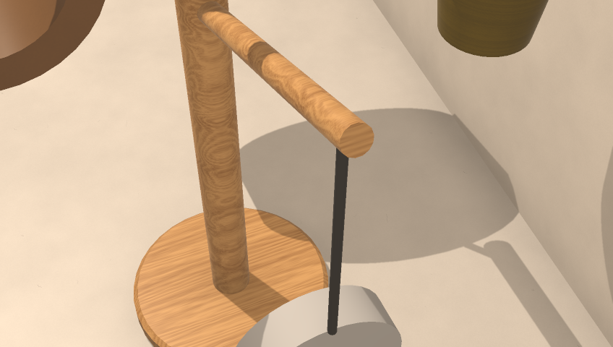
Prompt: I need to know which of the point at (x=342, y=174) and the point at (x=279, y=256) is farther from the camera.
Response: the point at (x=279, y=256)

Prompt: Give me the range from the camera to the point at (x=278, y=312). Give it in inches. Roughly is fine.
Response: 12 inches

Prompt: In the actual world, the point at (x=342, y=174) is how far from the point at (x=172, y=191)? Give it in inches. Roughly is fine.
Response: 13 inches

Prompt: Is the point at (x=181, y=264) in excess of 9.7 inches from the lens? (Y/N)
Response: Y

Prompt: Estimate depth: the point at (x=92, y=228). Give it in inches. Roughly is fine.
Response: 21 inches

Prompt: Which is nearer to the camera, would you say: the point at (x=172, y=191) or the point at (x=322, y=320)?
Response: the point at (x=322, y=320)

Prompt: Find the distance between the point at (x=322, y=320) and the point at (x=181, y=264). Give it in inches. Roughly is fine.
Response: 8 inches

